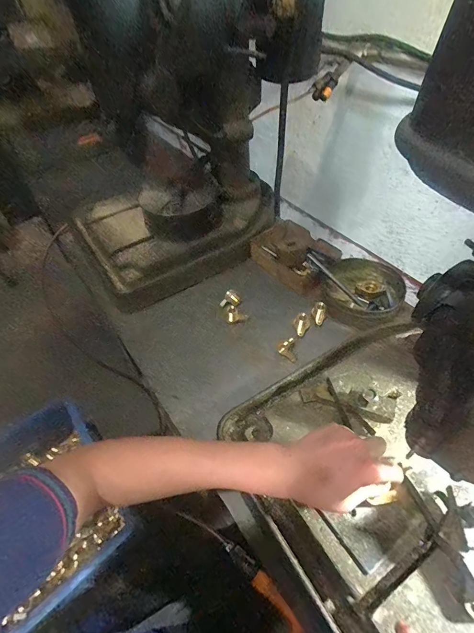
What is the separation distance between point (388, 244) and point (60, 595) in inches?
54.48

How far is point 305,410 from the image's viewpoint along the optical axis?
1.549ft

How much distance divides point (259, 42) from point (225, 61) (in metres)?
0.099

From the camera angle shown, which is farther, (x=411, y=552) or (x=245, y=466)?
(x=411, y=552)

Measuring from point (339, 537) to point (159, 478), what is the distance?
21.0cm

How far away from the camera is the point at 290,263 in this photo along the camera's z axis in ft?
2.438

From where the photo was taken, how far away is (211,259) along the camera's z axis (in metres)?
0.762

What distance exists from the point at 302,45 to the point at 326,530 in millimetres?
847

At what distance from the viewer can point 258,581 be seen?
1.579 ft

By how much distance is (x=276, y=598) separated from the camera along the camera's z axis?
1.543 feet

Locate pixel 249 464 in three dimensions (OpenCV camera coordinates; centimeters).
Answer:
(1.3, 14.9, 33.7)

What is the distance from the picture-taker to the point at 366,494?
1.136 feet

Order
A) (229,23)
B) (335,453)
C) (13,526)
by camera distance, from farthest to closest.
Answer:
1. (229,23)
2. (335,453)
3. (13,526)

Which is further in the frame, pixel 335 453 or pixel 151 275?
pixel 151 275

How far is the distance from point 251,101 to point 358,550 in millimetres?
835

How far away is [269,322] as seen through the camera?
0.683 m

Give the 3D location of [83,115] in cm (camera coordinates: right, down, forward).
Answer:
(-31.4, -40.9, 68.4)

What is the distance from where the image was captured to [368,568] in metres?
0.352

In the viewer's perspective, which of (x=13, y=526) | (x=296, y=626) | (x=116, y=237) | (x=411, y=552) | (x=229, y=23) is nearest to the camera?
(x=13, y=526)

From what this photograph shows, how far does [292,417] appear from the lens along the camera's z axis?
18.38 inches

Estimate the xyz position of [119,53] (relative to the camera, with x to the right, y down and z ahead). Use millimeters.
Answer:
(-208, -465, 594)

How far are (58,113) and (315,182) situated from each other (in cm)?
115.7
